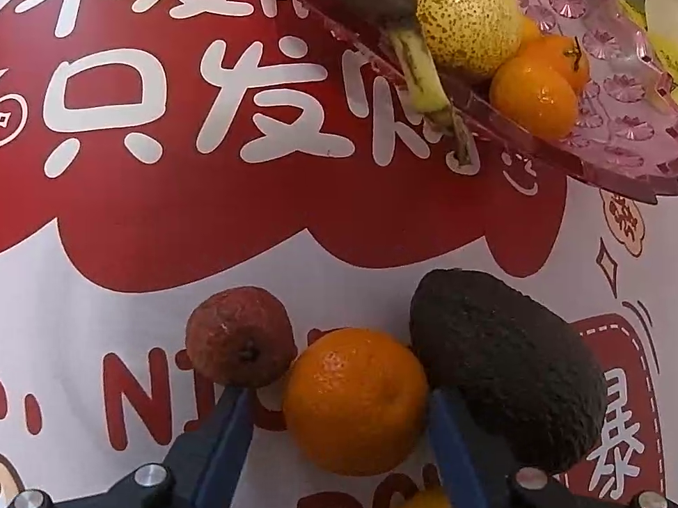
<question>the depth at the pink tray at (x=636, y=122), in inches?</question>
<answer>About 7.5 inches</answer>
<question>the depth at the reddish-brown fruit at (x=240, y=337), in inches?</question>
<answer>About 4.6 inches</answer>
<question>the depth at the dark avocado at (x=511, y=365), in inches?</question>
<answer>About 4.5 inches</answer>
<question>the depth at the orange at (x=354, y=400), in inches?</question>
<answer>About 4.3 inches</answer>
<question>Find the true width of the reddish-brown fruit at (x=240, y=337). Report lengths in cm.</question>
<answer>About 3.2 centimeters</answer>
